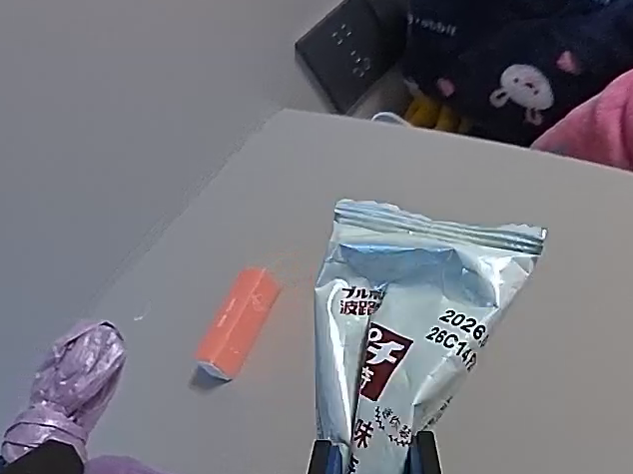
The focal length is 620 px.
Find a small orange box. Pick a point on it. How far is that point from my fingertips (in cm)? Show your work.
Where the fingertips would meet: at (380, 473), depth ≈ 12.9 cm
Small orange box: at (254, 292), depth ≈ 34.8 cm
Ahead = object depth - fingertip depth = 34.8 - 12.9 = 21.9 cm
Right of the fingertips ≈ -7.1 cm
Down from the fingertips ≈ -4.3 cm
Total distance = √(ahead² + right² + down²) = √(21.9² + (-7.1)² + (-4.3)²) = 23.4 cm
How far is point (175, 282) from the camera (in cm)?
43.1
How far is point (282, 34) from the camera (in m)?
0.491
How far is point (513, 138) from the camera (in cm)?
47.1
